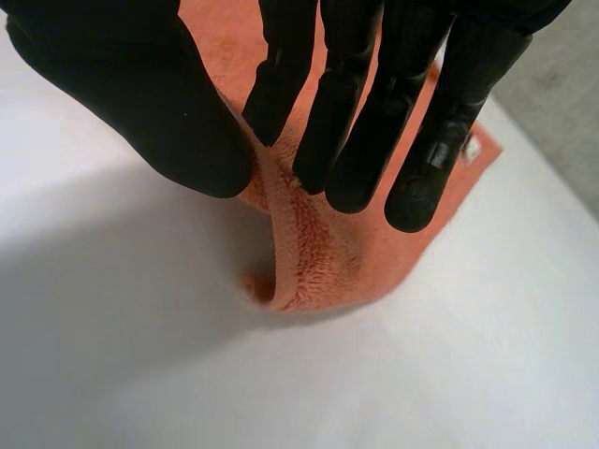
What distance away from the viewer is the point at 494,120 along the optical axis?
538 mm

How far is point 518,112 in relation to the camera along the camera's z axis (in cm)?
57.6

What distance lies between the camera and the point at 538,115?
561 mm

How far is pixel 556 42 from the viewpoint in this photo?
0.525 meters

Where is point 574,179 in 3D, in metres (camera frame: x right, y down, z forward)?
(0.423, -0.064, 0.555)

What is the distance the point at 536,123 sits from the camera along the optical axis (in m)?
0.566

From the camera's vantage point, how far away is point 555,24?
52.0 centimetres

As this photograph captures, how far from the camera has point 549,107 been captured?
550 mm

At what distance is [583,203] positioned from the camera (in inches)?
21.84

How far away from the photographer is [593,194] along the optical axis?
545 millimetres

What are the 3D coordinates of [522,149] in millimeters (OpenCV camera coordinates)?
(331, -106, 535)

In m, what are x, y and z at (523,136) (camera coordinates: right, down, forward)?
(0.360, -0.135, 0.578)
